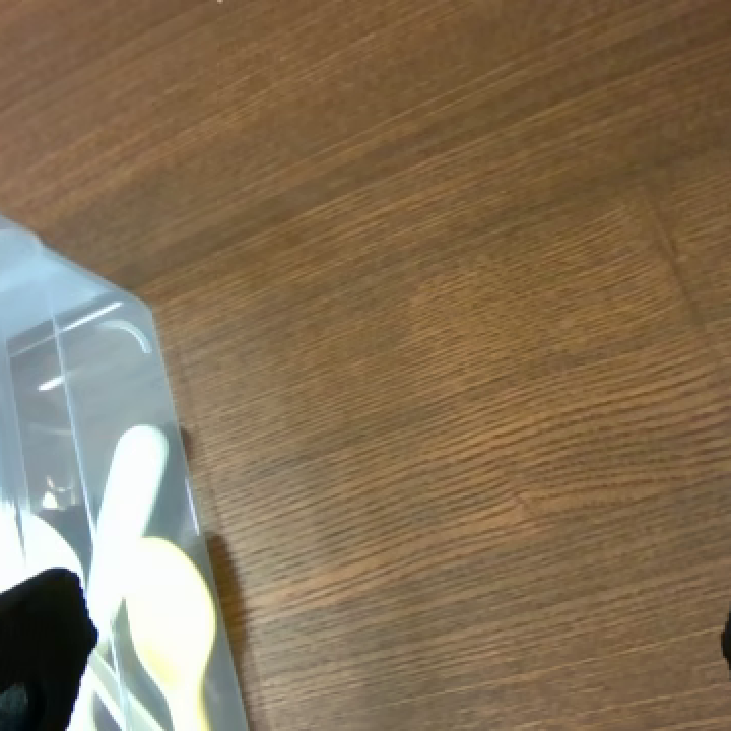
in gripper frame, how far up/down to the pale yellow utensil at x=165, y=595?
Move the gripper 0.103 m down.
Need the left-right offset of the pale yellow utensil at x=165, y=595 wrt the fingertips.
Should be 0.087 m left.
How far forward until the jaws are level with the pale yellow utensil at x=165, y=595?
0.107 m or so.
